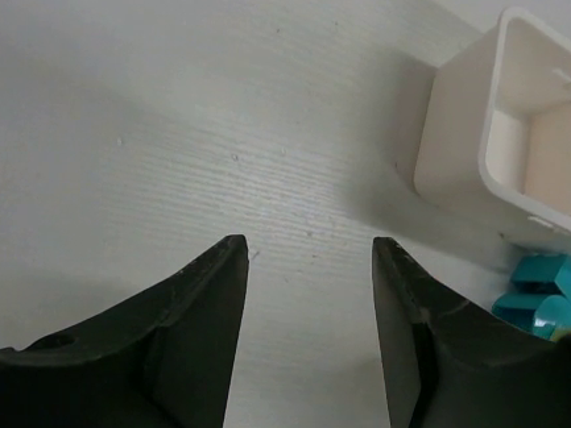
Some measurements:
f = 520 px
How much distance separates the camera from the spot at pixel (149, 399)? Use cm. Roughly is fine. Leave out the unit. 7
Looking at this photo, what's the depth of the spot at pixel (133, 185)? Use cm. Roughly is fine. Leave out the unit. 22
Quick one: depth of the spot at pixel (157, 362)? Use cm. Roughly is fine. Leave out the unit. 8
Along the viewing direction, how far away is the spot at pixel (455, 91)? Use cm. Roughly is fine. Leave out the unit. 25
Which lies at the greater depth: the spot at pixel (551, 113) or the spot at pixel (412, 283)? spot at pixel (551, 113)
What's the range from the camera to the spot at pixel (451, 75)? Use cm. Roughly is fine. Leave out the unit. 26
Straight-line distance, the spot at pixel (455, 91) to the spot at pixel (133, 185)? Use cm. Roughly is fine. Leave out the unit. 16
